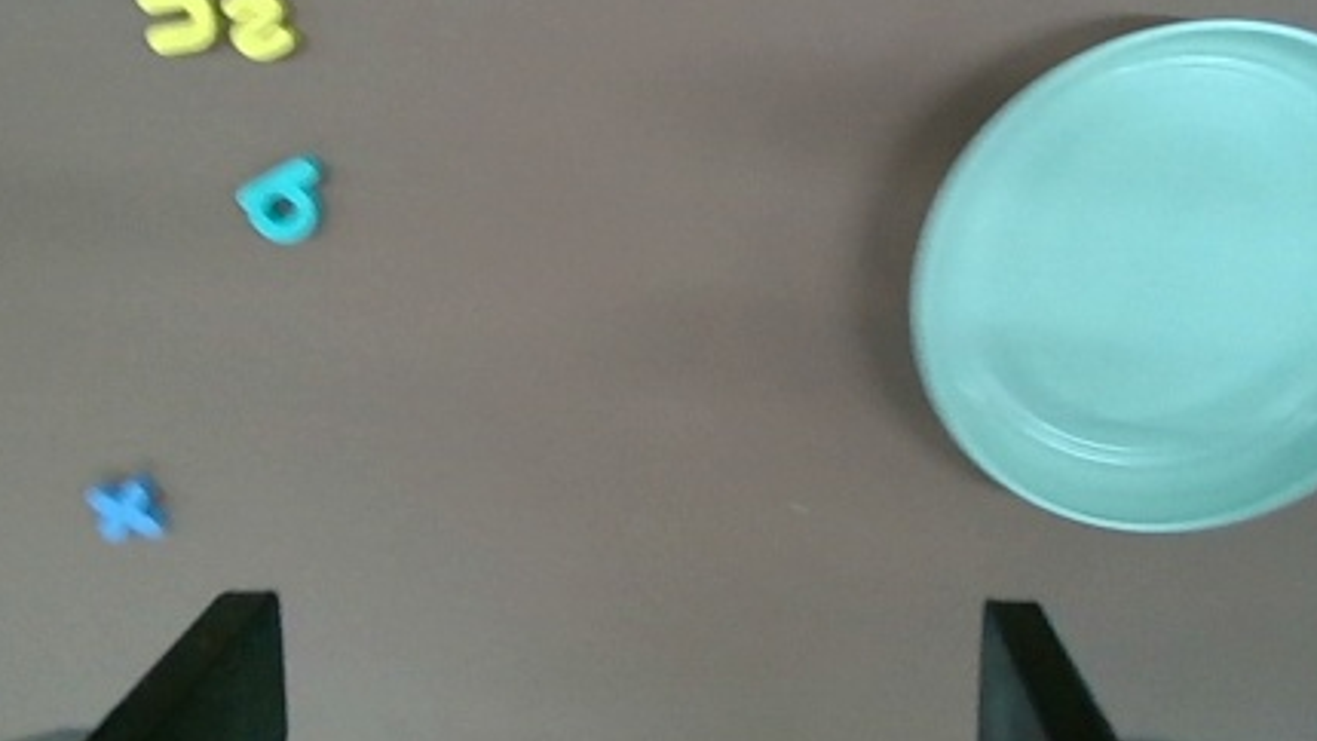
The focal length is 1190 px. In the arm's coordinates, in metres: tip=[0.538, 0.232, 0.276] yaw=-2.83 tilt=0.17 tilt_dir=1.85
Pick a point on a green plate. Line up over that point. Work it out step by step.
Green plate: pixel (1192, 270)
Where the gripper would land: (688, 140)
Offset right in the picture ≈ 0.190 m
Offset up in the picture ≈ -0.051 m
Picture right, in the arm's axes = (cos(yaw), sin(yaw)) = (cos(-2.83), sin(-2.83)) = (-0.952, -0.307)
Picture up, in the arm's axes = (-sin(yaw), cos(yaw)) = (0.307, -0.952)
Move = offset right × picture right + offset up × picture up = 0.190 × (-0.952, -0.307) + (-0.051) × (0.307, -0.952) = (-0.197, -0.010) m
Target = tip + move = (0.538, 0.232) + (-0.197, -0.010) = (0.341, 0.222) m
Length of the move = √((-0.197)² + (-0.010)²) = 0.197 m
Lined up before moving (within 0.02 m)? 0.197 ≥ 0.02, so no
